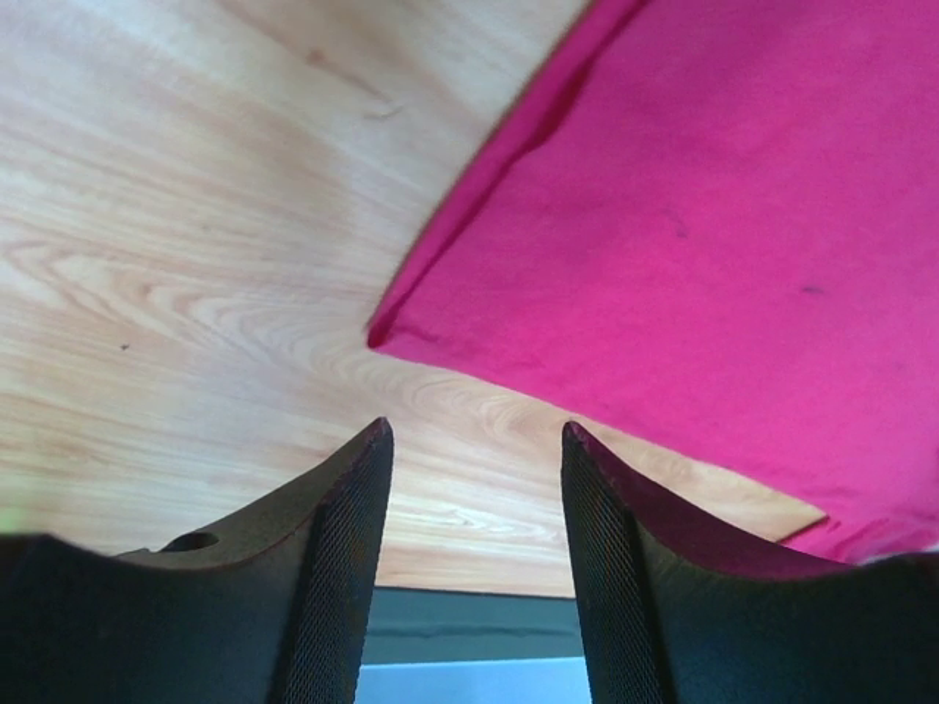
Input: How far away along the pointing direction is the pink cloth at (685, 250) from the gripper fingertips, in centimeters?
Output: 7.5 cm
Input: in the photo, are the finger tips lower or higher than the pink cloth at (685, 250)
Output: lower
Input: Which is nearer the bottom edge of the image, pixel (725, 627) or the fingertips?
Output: pixel (725, 627)
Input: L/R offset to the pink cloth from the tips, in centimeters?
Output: right by 7.2 cm
